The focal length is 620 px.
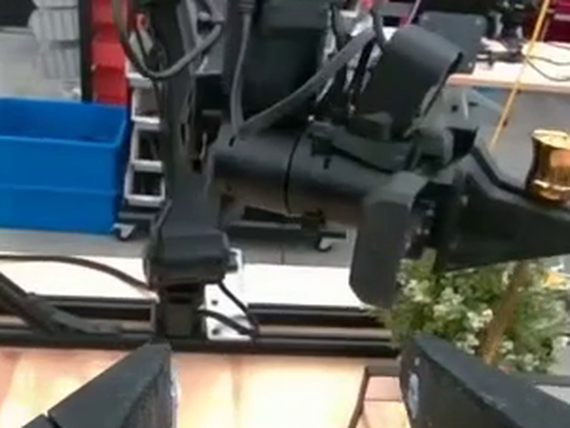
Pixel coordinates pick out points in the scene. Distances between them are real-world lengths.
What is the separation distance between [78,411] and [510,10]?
2888 millimetres

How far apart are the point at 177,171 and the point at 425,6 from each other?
1.857m

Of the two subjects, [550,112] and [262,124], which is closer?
[262,124]

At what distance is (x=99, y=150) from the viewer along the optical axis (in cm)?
218.8

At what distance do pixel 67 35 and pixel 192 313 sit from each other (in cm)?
224.2

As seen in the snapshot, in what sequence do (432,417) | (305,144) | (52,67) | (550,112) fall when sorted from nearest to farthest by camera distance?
1. (432,417)
2. (305,144)
3. (52,67)
4. (550,112)

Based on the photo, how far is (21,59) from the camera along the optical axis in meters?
4.234

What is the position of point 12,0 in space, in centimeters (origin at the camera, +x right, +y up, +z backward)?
(-205.5, 159.8, -454.0)

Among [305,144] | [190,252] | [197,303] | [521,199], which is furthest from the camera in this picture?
[197,303]

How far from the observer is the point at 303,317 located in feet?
2.472

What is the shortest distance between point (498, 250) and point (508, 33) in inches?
103.16

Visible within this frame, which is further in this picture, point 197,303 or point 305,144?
point 197,303

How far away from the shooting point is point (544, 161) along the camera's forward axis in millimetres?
313

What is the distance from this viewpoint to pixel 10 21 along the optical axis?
4.637m

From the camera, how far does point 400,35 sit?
0.314m

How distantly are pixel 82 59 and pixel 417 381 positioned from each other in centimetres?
274.2

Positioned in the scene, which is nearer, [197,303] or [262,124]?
[262,124]

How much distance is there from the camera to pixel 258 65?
13.22 inches

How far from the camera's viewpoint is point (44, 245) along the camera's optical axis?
7.435ft

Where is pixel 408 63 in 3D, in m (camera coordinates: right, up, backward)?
(0.059, 0.073, -0.311)

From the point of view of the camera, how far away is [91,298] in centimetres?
72.5

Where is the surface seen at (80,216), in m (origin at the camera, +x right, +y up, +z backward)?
(-0.796, -0.012, -2.323)

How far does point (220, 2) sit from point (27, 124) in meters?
2.194
